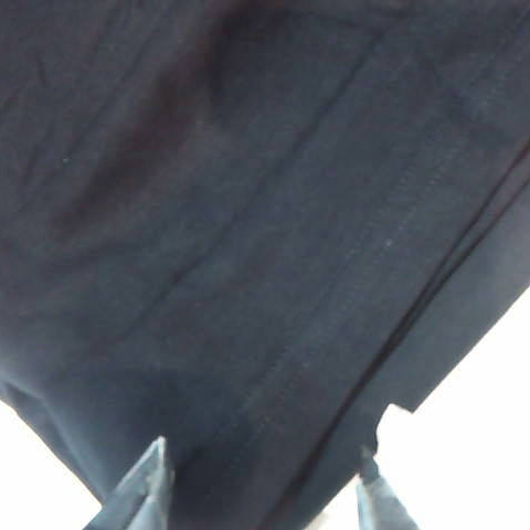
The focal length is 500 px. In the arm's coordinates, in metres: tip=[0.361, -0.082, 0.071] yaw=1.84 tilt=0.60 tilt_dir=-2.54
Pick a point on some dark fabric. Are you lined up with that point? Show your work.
Dark fabric: at (243, 220)
Where the gripper would land if lowered vertically: (303, 422)
Error right in the image: about -0.018 m
Error up in the image: about 0.053 m
Image right, in the arm's axes = (cos(yaw), sin(yaw)) = (cos(1.84), sin(1.84)) = (-0.266, 0.964)
Image up, in the arm's axes = (-sin(yaw), cos(yaw)) = (-0.964, -0.266)
Move = error right * image right + error up * image up = -0.018 * (-0.266, 0.964) + 0.053 * (-0.964, -0.266) = (-0.046, -0.031) m
Goal = tip + move = (0.361, -0.082) + (-0.046, -0.031) = (0.315, -0.113) m
Distance to move = sqrt((-0.046)^2 + (-0.031)^2) = 0.055 m
Lined up (within 0.02 m)? 0.055 >= 0.02, so no
